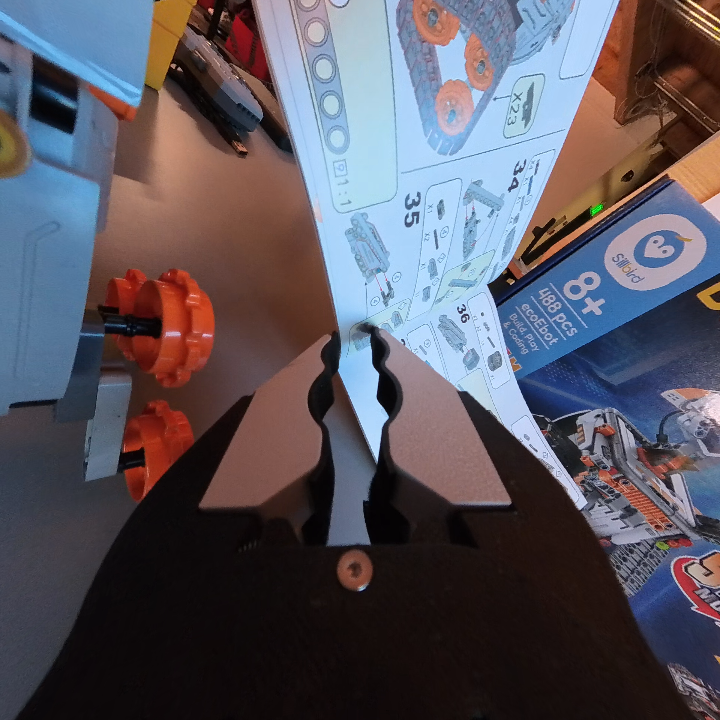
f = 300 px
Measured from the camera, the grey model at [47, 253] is 0.05 m away.
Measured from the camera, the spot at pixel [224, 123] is 0.32 m away.
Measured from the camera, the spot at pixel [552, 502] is 0.06 m away.
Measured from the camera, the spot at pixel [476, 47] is 0.09 m away.
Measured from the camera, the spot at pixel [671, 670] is 0.20 m away.
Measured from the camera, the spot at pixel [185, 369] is 0.10 m away.
